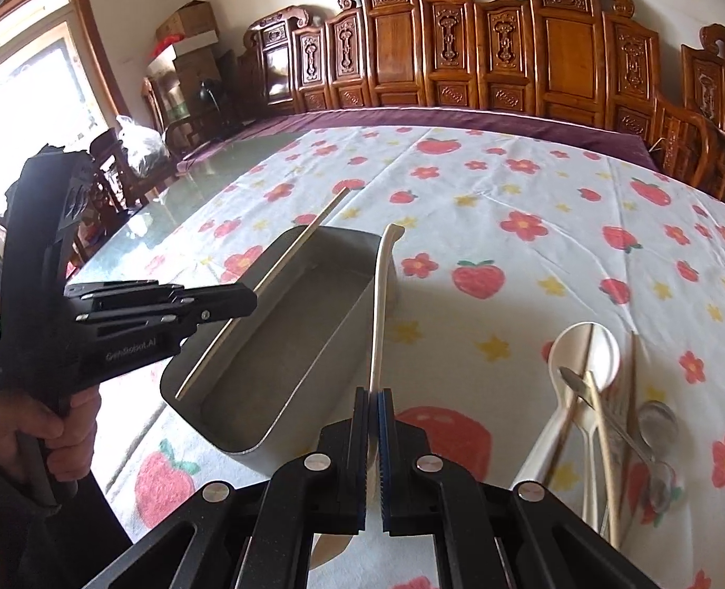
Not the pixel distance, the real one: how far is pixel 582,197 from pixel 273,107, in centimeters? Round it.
Approximately 174cm
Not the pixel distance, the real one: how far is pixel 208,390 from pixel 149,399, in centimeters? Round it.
Approximately 9cm
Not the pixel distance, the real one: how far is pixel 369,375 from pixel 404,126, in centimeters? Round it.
Approximately 59cm
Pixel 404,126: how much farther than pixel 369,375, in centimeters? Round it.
Approximately 40cm
